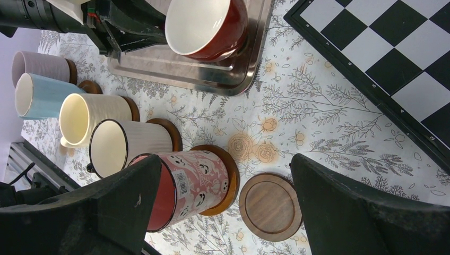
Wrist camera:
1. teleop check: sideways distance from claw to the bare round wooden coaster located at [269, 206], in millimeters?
My estimate is 57 mm right.
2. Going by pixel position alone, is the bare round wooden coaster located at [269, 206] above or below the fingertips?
In the picture, the bare round wooden coaster located at [269, 206] is below the fingertips.
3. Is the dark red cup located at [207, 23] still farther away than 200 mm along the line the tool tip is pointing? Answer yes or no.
Yes
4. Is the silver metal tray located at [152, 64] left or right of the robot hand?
Looks like left.
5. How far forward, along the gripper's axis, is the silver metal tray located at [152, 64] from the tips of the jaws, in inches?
11.6 in or so.
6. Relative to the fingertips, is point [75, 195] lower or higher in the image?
In the image, point [75, 195] appears lower than the fingertips.
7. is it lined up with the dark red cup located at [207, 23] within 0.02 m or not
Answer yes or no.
No
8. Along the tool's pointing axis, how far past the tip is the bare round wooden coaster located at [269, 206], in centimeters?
3.7 cm more.
